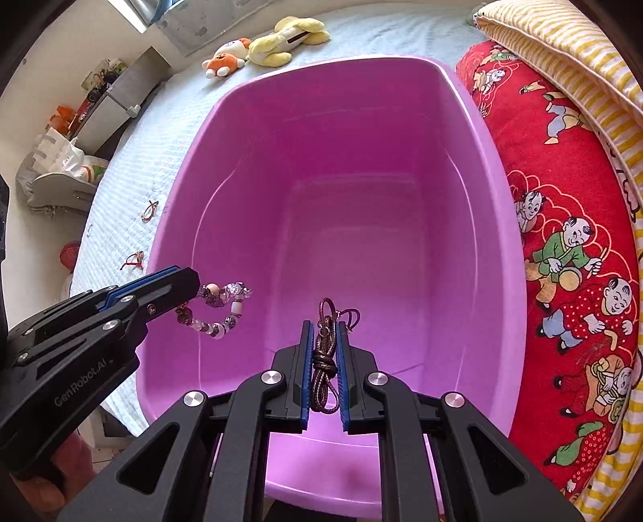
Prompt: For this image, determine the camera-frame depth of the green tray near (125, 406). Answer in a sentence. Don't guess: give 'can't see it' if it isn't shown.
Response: can't see it

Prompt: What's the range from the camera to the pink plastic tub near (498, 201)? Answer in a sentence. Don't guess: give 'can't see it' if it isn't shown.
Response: Looking through the camera, the pink plastic tub near (498, 201) is about 10.5 centimetres away.

